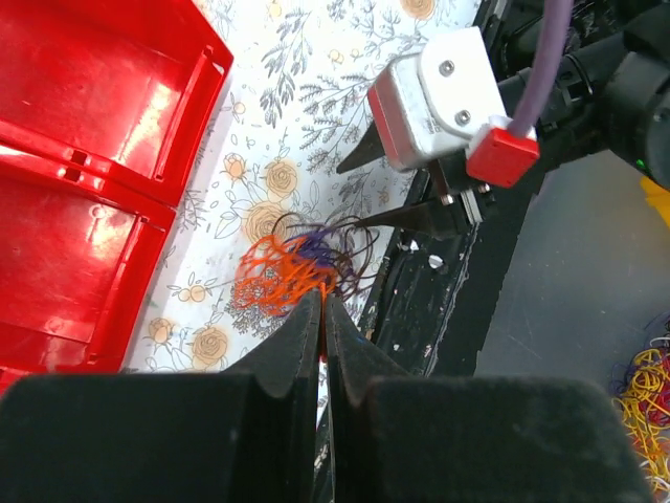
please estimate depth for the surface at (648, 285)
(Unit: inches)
20.1 in
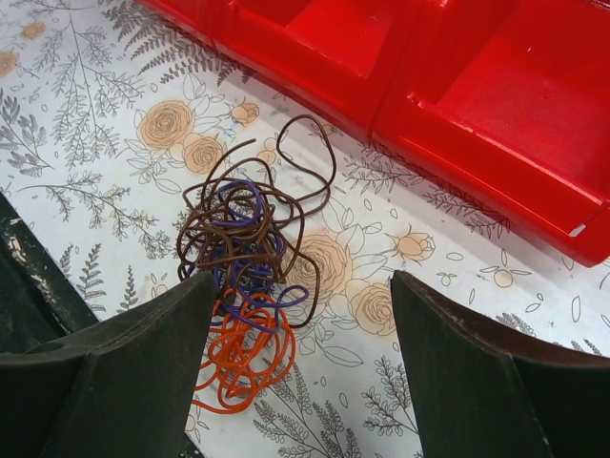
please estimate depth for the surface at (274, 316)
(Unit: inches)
7.9 in
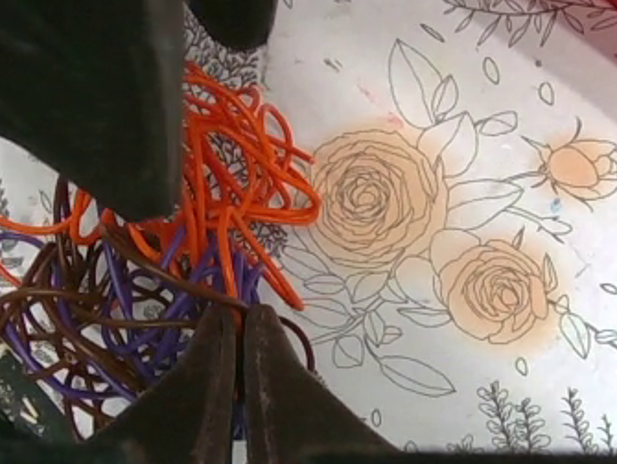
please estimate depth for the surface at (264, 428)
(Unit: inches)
3.3 in
